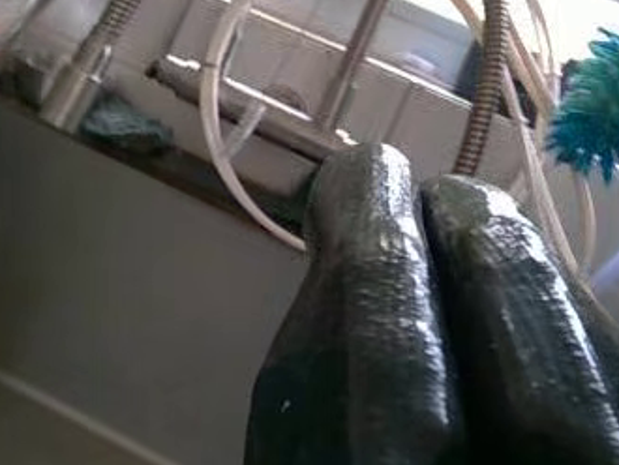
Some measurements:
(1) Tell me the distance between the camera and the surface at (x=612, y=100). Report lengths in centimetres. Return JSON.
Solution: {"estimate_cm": 39.8}
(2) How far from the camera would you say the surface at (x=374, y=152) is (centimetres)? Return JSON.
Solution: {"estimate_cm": 8.7}
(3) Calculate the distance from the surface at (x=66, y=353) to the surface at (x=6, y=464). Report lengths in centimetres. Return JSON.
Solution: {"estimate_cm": 9.0}
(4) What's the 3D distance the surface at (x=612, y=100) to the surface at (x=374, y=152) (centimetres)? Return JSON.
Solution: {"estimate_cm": 35.3}
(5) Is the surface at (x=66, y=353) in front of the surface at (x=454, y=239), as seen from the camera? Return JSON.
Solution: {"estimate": false}
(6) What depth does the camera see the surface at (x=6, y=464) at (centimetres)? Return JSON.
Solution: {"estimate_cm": 56.1}
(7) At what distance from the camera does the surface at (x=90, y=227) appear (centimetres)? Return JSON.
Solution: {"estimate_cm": 57.8}
